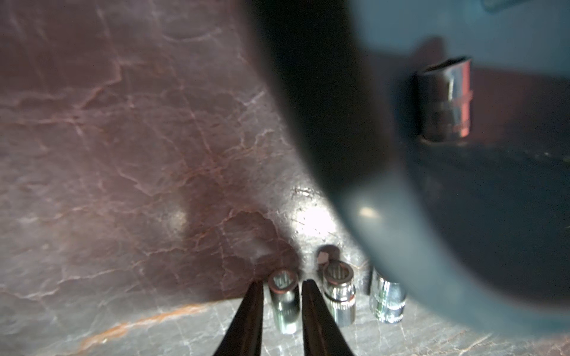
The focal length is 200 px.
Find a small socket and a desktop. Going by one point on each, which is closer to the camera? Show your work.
Small socket: pixel (285, 307), depth ≈ 9.3 cm
Desktop: pixel (123, 155), depth ≈ 7.0 cm
Comparison: 7.0 < 9.3
Closer: desktop
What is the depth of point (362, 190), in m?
0.093
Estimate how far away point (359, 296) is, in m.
0.114
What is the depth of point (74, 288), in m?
0.081
